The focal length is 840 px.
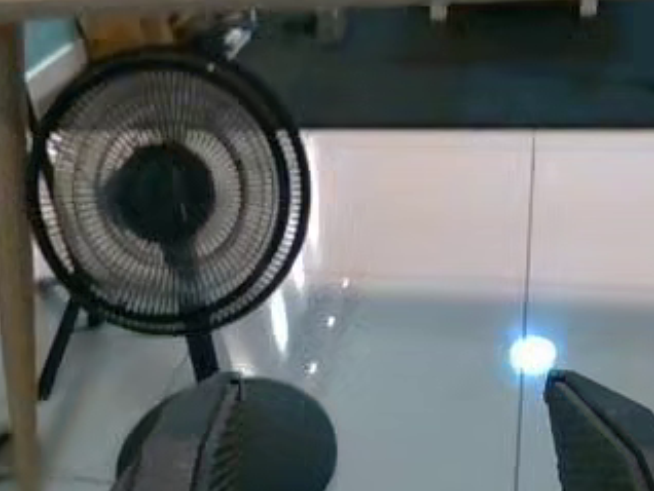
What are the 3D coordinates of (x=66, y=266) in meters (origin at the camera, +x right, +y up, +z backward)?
(-0.285, -0.024, -0.897)

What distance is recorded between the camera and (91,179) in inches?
35.56

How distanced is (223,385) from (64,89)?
0.845 metres

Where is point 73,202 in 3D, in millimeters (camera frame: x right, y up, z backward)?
(-278, 46, -900)

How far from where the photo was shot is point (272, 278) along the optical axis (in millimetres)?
958

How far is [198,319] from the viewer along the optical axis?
933mm

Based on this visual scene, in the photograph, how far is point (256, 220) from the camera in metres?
0.953

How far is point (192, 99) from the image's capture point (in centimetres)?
92.6

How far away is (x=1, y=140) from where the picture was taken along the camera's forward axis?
2.988ft

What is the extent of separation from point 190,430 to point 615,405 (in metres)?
0.048

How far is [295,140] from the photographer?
955 mm

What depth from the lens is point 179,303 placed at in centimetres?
93.2

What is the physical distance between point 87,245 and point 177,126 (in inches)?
6.54

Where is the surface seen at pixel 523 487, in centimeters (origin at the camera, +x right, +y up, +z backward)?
(25.9, -32.1, -107.3)

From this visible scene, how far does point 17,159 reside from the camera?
0.925 metres
